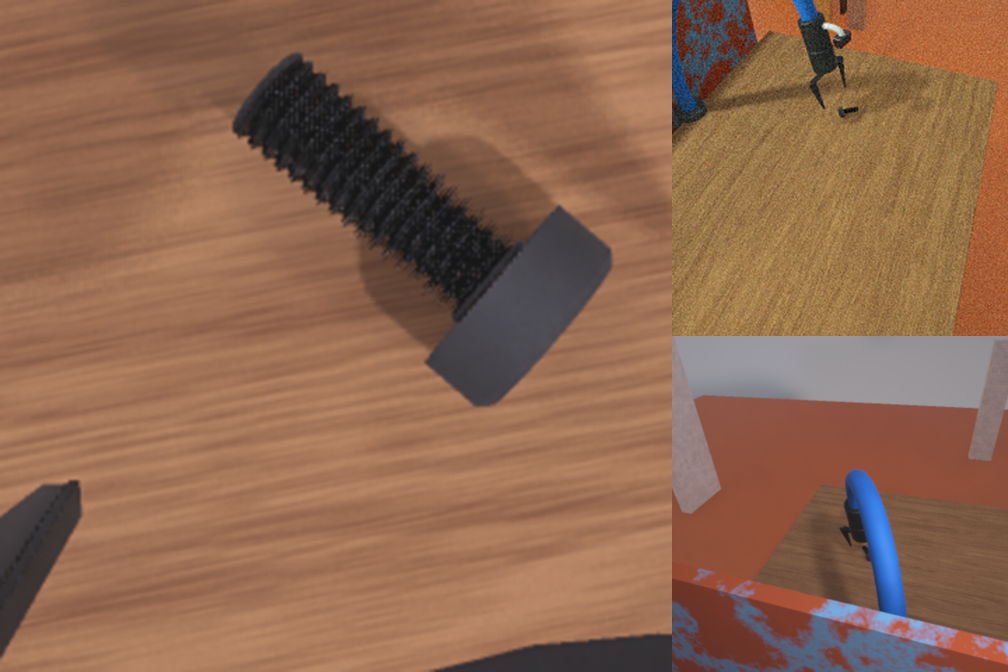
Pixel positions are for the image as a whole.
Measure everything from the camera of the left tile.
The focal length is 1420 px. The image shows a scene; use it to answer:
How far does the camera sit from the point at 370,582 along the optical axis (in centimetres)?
22.3

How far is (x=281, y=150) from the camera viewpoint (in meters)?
0.203

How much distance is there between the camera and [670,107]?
0.220 meters

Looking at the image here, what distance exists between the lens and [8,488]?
0.743 feet

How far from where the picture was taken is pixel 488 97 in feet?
0.727
